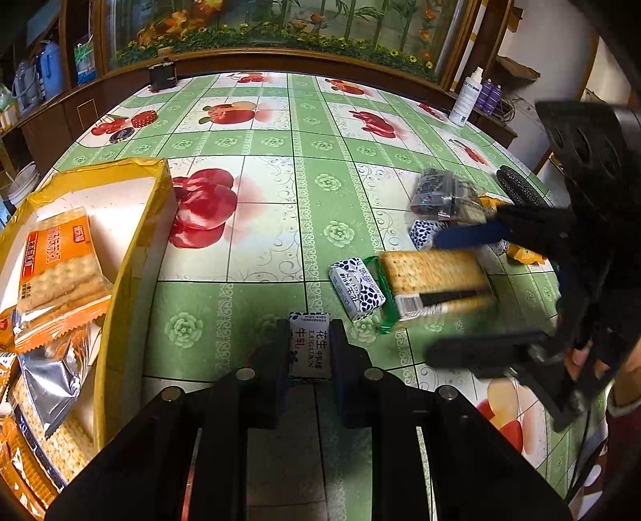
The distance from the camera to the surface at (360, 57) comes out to 864 millimeters.
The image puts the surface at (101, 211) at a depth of 144 millimeters.
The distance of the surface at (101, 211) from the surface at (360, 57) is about 1262 millimeters.
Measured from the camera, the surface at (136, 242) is 95 millimeters away.
